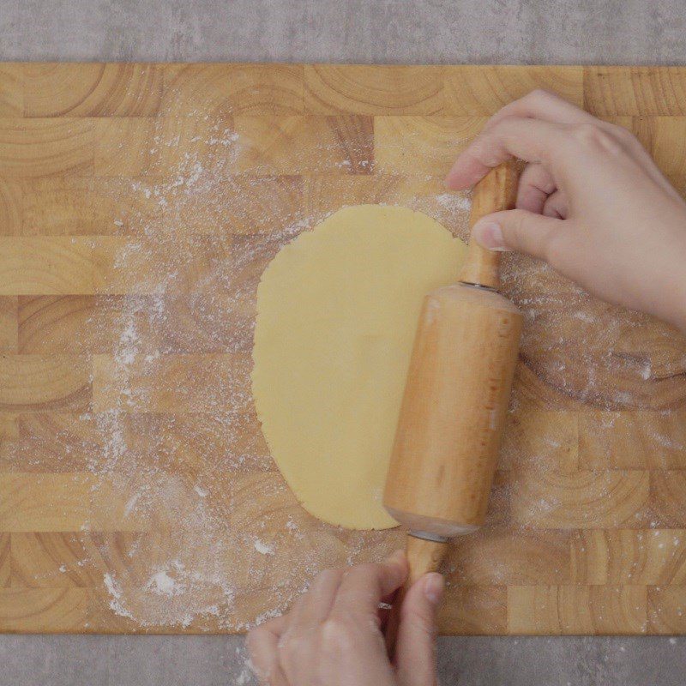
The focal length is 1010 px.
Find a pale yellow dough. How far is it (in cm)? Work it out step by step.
Position in the image: (345, 352)
Opposite edges: (311, 511), (373, 205)
Apparent size = sqrt((373 - 311)**2 + (511 - 205)**2) = 312 px
Actual size ~ 21.1 cm
Depth = focal length * actual size / apparent size = 1010 * 21.1 / 312 = 68.3 cm
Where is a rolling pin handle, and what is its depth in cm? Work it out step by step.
Position in the image: (482, 206)
Opposite edges: (477, 285), (502, 163)
Apparent size = sqrt((502 - 477)**2 + (285 - 163)**2) = 125 px
Actual size ~ 8.0 cm
Depth = focal length * actual size / apparent size = 1010 * 8.0 / 125 = 64.6 cm
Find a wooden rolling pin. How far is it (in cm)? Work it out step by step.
Position in the image: (455, 403)
Opposite edges: (390, 650), (507, 163)
Apparent size = sqrt((507 - 390)**2 + (650 - 163)**2) = 501 px
Actual size ~ 31.0 cm
Depth = focal length * actual size / apparent size = 1010 * 31.0 / 501 = 62.5 cm
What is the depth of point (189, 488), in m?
0.69
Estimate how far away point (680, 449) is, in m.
0.69
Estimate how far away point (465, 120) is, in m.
0.69
